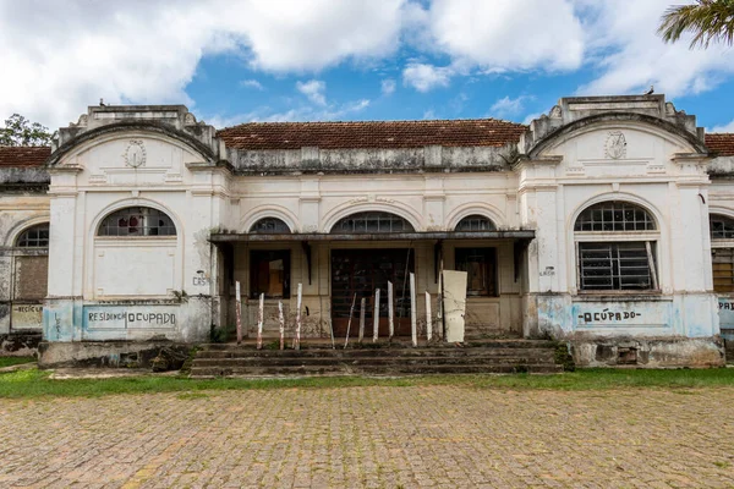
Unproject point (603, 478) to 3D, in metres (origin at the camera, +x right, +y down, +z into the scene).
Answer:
(1.99, 1.97, 4.93)

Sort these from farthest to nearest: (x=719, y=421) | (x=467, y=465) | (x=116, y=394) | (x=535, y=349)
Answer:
(x=535, y=349) > (x=116, y=394) > (x=719, y=421) > (x=467, y=465)

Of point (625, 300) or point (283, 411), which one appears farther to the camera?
point (625, 300)

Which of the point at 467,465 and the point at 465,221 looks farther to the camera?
the point at 465,221

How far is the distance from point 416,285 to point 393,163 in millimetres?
2941

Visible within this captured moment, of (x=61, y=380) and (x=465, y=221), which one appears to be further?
(x=465, y=221)

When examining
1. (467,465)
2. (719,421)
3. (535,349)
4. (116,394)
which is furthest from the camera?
(535,349)

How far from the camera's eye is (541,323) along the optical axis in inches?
488

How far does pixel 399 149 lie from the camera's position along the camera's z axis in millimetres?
13766

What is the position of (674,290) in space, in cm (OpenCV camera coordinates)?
(654, 97, 1248)

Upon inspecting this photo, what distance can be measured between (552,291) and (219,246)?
7333 millimetres

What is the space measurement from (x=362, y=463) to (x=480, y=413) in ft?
8.82

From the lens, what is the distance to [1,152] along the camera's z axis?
16547mm

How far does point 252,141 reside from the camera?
15734mm

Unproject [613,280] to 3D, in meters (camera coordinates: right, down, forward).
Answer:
(5.37, 0.79, 12.80)

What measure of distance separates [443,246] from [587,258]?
10.5 ft

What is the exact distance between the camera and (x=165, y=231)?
13.1 metres

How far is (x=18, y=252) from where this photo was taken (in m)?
15.1

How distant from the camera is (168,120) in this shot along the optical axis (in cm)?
1306

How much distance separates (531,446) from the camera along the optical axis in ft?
19.6

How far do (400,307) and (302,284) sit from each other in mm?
2414

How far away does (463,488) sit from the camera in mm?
4762

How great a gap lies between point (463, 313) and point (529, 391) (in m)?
3.30
